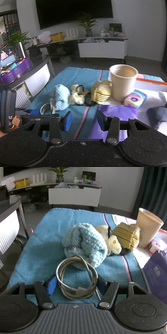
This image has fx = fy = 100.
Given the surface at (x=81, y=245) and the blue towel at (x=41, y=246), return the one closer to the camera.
surface at (x=81, y=245)
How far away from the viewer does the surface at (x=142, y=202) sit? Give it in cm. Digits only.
109.4
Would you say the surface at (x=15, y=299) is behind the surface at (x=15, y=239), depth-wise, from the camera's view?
No
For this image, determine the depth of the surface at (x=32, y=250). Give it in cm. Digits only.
18.9
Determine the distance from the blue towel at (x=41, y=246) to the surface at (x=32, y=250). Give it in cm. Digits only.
2.2
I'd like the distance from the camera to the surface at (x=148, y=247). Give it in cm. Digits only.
24.7
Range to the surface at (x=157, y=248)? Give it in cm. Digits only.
22.2
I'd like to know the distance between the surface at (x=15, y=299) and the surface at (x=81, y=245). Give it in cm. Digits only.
12.7
